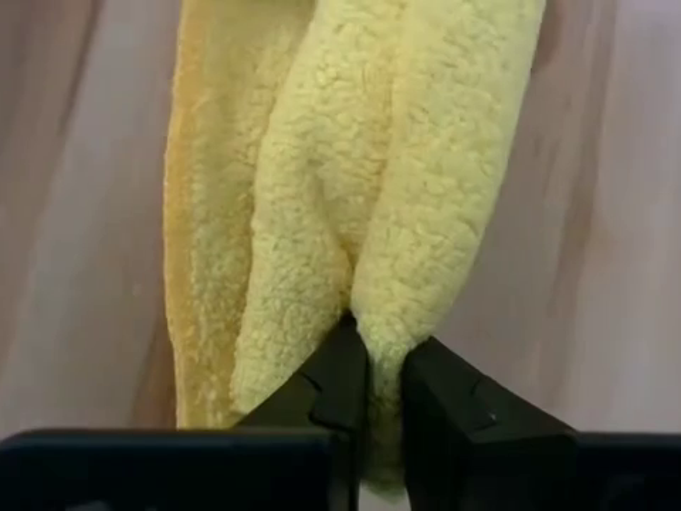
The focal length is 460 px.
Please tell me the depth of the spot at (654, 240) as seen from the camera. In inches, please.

5.2 inches.

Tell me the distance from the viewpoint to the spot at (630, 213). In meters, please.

0.129 meters.

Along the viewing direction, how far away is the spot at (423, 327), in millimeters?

91 millimeters.

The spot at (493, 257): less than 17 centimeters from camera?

Yes.

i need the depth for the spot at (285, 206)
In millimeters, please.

98 millimeters.

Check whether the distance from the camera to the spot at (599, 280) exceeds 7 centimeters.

Yes.

